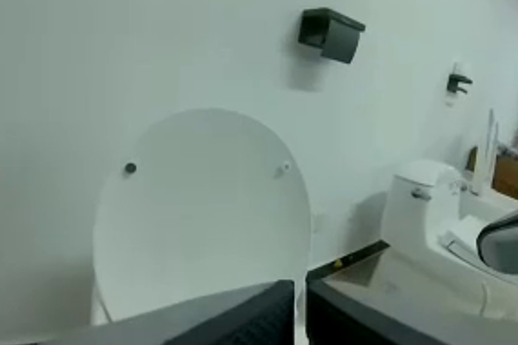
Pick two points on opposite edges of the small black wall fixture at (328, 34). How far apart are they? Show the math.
Real size ≈ 17.0 cm
Edge pixels: (302, 22), (355, 46)
Size in the image = √((355 − 302)² + (46 − 22)²) = 58 px
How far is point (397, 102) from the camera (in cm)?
119.3
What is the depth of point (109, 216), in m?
0.335
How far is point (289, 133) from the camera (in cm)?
86.9
